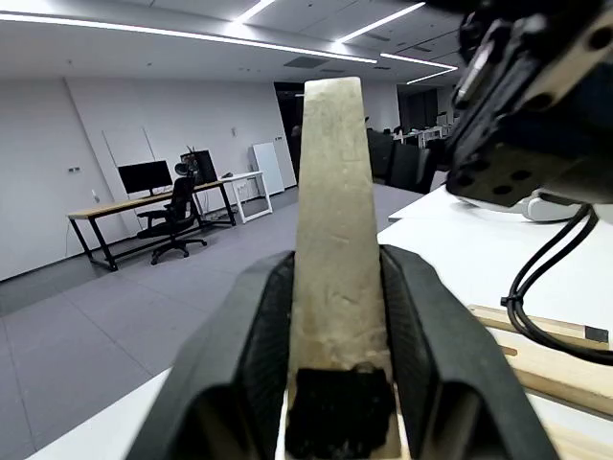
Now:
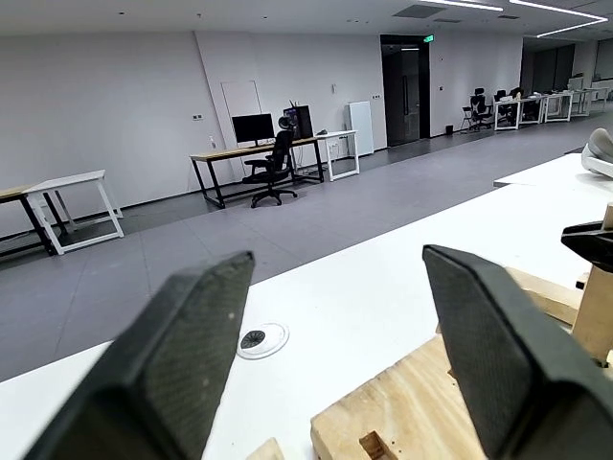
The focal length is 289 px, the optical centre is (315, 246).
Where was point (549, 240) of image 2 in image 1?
hidden
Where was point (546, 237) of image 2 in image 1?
hidden
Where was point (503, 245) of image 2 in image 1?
hidden
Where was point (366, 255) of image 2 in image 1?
hidden
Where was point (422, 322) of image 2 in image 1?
hidden
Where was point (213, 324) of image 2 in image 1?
on the gripper
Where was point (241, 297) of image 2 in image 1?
on the gripper
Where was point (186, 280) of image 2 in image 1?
on the gripper
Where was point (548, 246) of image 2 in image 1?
hidden
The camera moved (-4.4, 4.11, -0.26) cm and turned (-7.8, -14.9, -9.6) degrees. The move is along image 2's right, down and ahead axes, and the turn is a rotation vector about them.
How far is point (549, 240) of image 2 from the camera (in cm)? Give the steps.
In image 1: hidden, so can't triangulate
Depth ~ 50.1 cm
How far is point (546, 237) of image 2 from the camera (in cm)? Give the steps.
In image 1: hidden, so can't triangulate
Depth ~ 51.3 cm
